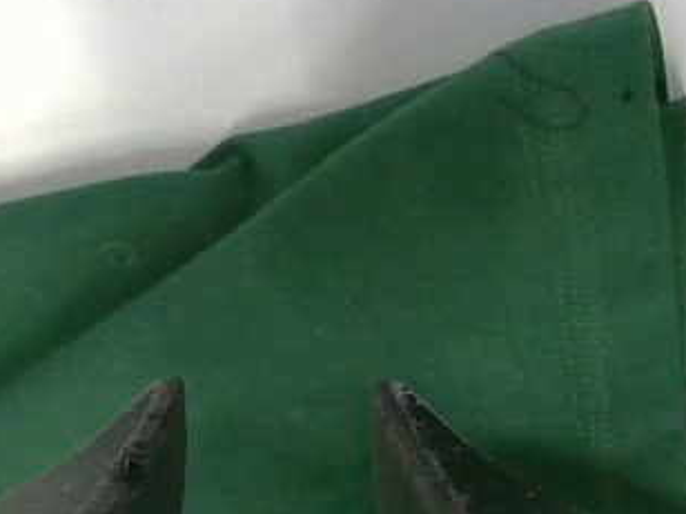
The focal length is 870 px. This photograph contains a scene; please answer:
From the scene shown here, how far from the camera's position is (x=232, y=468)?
220mm

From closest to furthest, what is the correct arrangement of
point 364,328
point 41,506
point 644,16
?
point 41,506 → point 644,16 → point 364,328

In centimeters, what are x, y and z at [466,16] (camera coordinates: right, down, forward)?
(2.6, -5.1, 19.1)

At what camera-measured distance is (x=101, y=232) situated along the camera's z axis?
21.0cm

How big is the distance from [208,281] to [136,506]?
98mm

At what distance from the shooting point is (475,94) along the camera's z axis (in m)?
0.16

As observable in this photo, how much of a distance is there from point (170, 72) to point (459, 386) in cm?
10.1

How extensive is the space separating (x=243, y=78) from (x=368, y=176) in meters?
0.05

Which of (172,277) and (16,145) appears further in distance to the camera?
(16,145)

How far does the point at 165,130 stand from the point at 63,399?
0.07m

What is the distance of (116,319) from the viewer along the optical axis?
20.0 centimetres

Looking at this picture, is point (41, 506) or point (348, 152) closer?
point (41, 506)

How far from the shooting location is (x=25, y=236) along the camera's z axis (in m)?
0.22

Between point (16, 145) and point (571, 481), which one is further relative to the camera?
point (16, 145)

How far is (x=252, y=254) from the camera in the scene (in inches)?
7.41

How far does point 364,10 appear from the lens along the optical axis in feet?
0.64

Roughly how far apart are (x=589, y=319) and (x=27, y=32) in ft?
0.49

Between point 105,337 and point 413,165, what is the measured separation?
8.5cm

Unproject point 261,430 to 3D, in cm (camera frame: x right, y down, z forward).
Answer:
(-2.0, 4.3, 21.5)

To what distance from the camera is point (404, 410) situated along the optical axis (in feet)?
0.40

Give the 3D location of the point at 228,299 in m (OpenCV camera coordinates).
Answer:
(-0.026, 0.010, 0.195)

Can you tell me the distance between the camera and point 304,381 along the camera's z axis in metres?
0.21

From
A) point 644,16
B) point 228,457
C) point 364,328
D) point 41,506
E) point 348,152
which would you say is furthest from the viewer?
point 228,457
